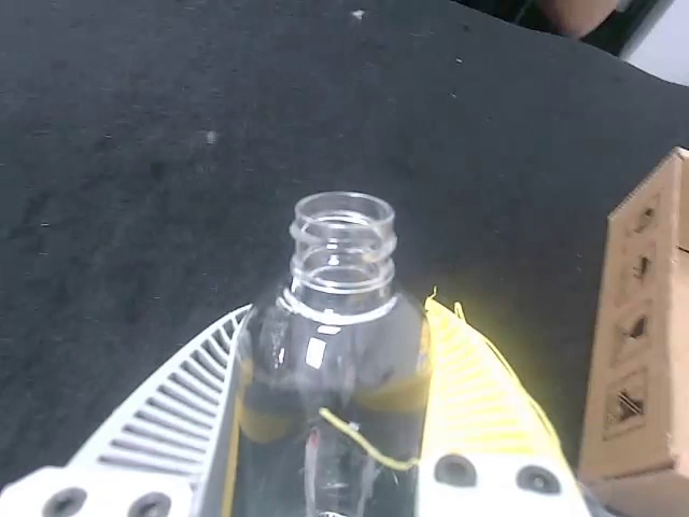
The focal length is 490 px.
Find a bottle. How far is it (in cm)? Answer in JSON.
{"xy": [334, 341], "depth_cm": 10.1}
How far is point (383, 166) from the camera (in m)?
0.277
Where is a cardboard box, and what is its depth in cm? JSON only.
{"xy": [635, 446], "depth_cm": 15.7}
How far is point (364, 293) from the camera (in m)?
0.103
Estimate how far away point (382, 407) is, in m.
0.097
